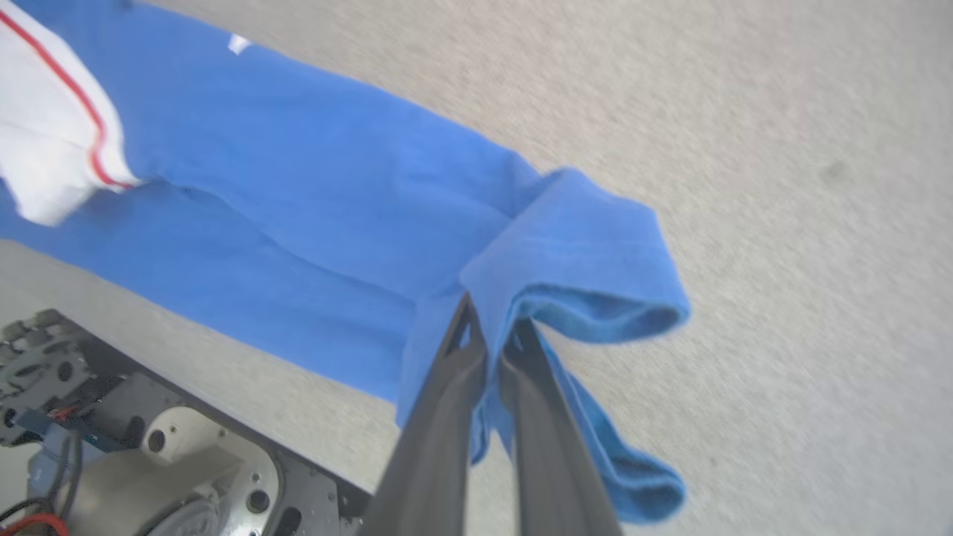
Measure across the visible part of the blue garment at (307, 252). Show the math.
True size ~ 15.1 cm
Edges: (262, 348), (383, 92)
Apparent size = sqrt((383 - 262)**2 + (348 - 92)**2) = 283 px
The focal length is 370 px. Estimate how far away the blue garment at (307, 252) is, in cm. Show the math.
Distance = focal length * true size / apparent size = 370 * 15.1 / 283 = 19.7 cm
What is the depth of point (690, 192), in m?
0.179
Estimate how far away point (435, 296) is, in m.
0.180
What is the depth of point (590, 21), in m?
0.191
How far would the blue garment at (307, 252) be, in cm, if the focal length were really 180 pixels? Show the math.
Distance = focal length * true size / apparent size = 180 * 15.1 / 283 = 9.6 cm
